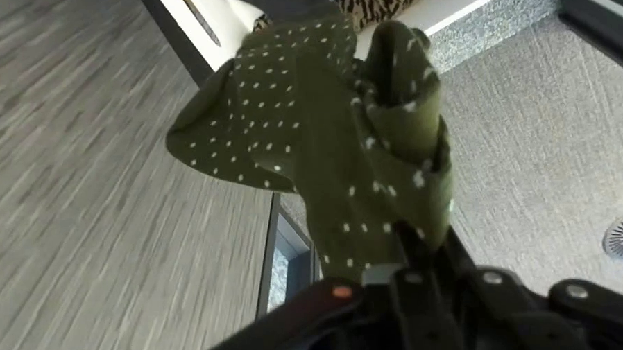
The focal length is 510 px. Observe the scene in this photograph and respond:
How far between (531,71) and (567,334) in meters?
1.55

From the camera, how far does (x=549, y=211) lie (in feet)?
5.82

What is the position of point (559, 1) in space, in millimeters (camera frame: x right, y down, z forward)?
(677, -475, 1375)

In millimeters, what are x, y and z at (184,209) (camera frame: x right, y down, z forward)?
(-230, 64, 935)

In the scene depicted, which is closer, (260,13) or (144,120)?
(260,13)

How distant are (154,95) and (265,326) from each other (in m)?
0.96

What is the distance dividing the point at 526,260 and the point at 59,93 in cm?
171.2

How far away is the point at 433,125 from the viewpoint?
0.14 metres

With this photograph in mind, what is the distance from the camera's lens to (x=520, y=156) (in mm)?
1648

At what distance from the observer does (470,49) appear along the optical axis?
145.4 cm

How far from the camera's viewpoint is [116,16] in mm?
985

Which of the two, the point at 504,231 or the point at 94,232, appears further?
the point at 504,231

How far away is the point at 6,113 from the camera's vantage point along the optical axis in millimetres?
635

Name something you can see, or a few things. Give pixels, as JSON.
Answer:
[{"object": "sock", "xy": [327, 129]}]

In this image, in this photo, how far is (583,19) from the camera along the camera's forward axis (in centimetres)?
125.9

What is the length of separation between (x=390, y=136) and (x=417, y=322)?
6.4 cm

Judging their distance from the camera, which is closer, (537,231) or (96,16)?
(96,16)

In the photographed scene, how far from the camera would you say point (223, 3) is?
0.69m
